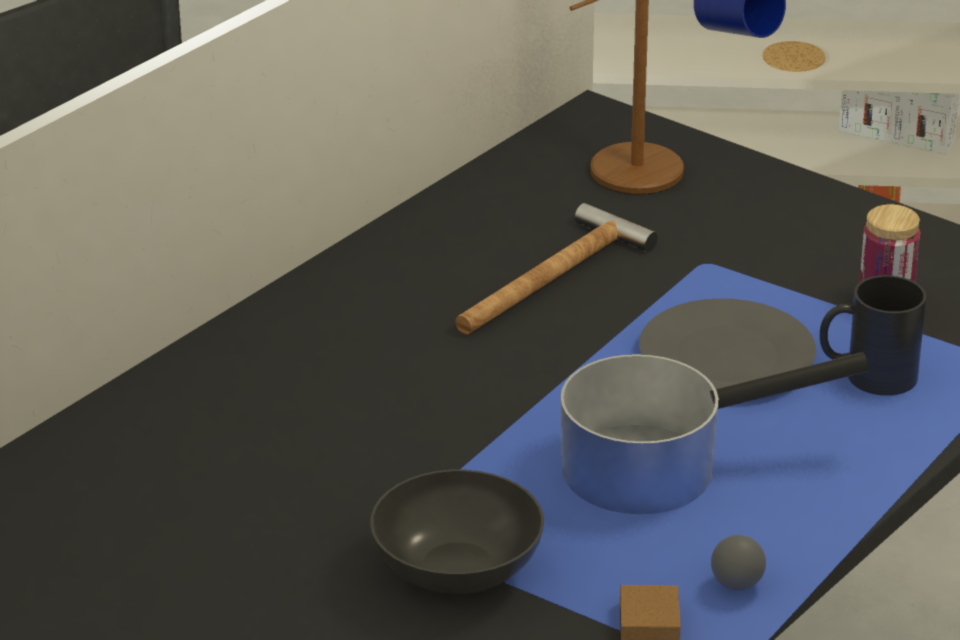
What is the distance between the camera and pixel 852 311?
121.28 inches

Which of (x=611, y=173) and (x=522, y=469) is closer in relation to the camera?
(x=522, y=469)

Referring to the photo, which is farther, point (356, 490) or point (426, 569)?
point (356, 490)

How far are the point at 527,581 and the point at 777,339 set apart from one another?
539mm

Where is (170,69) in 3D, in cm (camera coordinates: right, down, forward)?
(-34.6, -28.0, 303.2)

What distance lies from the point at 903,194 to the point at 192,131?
225.0 cm

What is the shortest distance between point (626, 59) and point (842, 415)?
1146 millimetres

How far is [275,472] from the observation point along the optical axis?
2.98 metres

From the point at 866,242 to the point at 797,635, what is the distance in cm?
95.5

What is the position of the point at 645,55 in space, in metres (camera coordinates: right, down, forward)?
(0.210, -0.335, 3.441)

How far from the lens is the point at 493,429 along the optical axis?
3.05 metres

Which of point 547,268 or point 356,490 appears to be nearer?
point 356,490

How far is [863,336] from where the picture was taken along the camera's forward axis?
121.00 inches

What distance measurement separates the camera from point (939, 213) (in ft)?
14.19

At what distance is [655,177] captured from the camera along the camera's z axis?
11.483 feet

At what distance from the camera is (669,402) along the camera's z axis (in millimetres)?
3019

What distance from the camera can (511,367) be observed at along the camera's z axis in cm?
315.4
